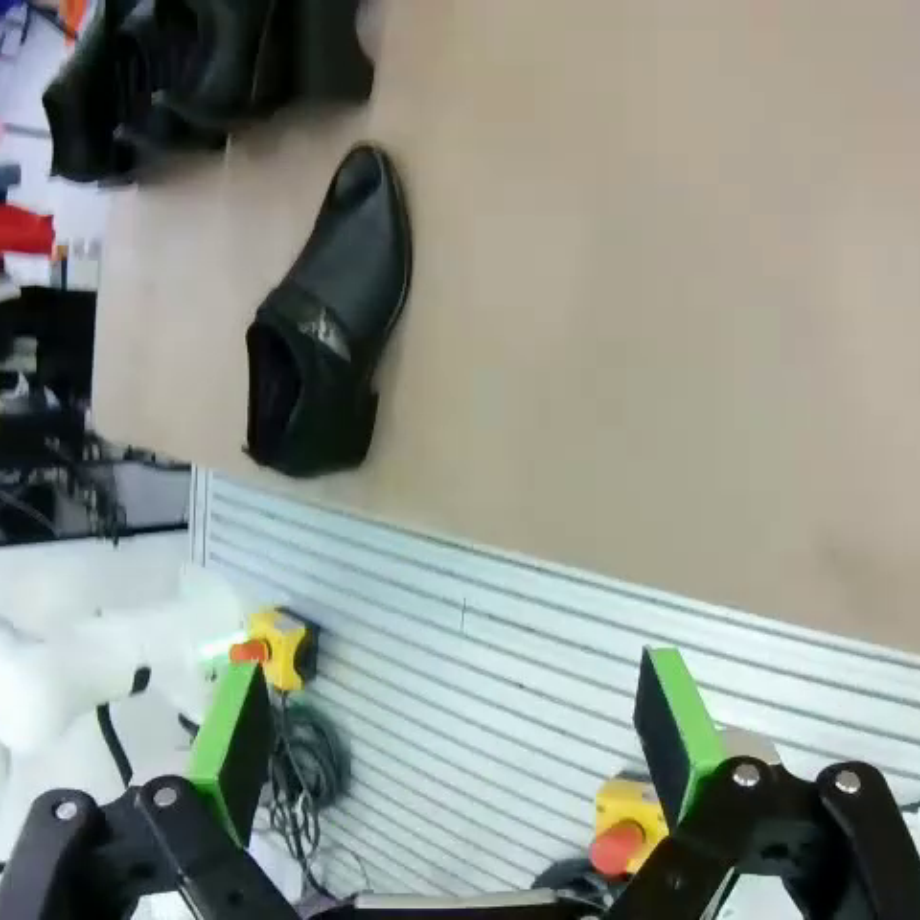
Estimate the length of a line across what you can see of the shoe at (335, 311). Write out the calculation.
Actual size ~ 9.9 cm
Edge pixels: (271, 295), (393, 326)
Size in pixels = sqrt((393 - 271)**2 + (326 - 295)**2) = 126 px
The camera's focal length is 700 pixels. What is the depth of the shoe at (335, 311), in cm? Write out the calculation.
Distance = focal length * actual size / size in pixels = 700 * 9.9 / 126 = 55.0 cm
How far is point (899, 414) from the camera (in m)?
0.33
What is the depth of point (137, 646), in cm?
81.2
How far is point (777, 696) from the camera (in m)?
0.50
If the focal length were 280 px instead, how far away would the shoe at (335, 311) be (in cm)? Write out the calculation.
Distance = focal length * actual size / size in pixels = 280 * 9.9 / 126 = 22.0 cm
